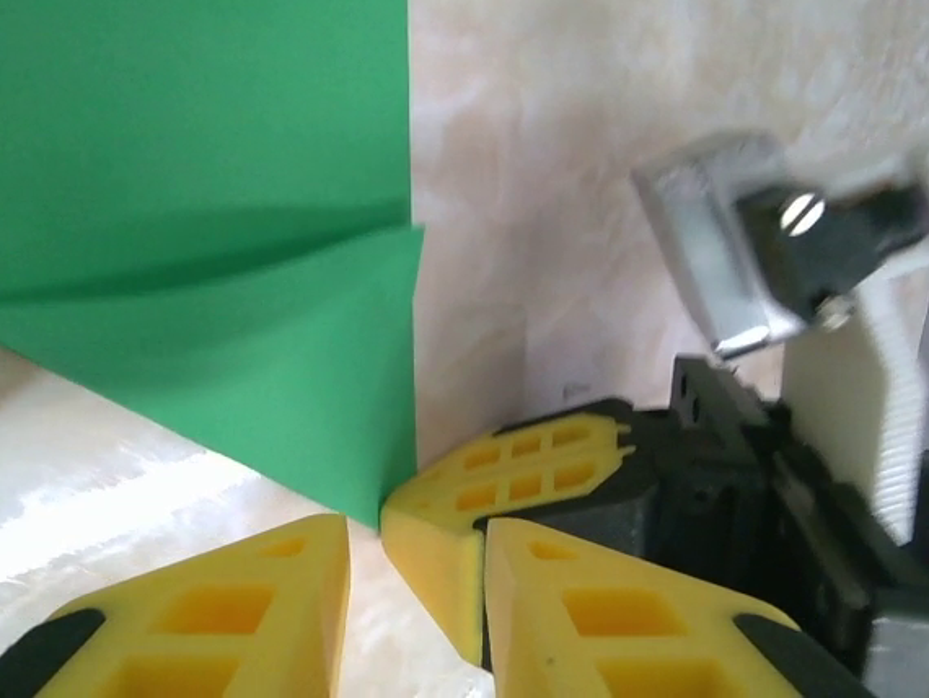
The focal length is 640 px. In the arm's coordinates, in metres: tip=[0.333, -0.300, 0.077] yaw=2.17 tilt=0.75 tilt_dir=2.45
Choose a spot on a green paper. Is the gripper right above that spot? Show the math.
Green paper: pixel (157, 103)
Where the gripper would land: (238, 421)
Gap right in the image: about -0.010 m
Gap up in the image: about 0.063 m
Image right, in the arm's axes = (cos(yaw), sin(yaw)) = (cos(2.17), sin(2.17)) = (-0.564, 0.826)
Image up, in the arm's axes = (-sin(yaw), cos(yaw)) = (-0.826, -0.564)
Move = gap right * image right + gap up * image up = -0.010 * (-0.564, 0.826) + 0.063 * (-0.826, -0.564) = (-0.046, -0.044) m
New position = tip + move = (0.333, -0.300) + (-0.046, -0.044) = (0.287, -0.344) m
Length of the move = sqrt((-0.046)^2 + (-0.044)^2) = 0.064 m
Lined up (within 0.02 m)? 0.064 >= 0.02, so no
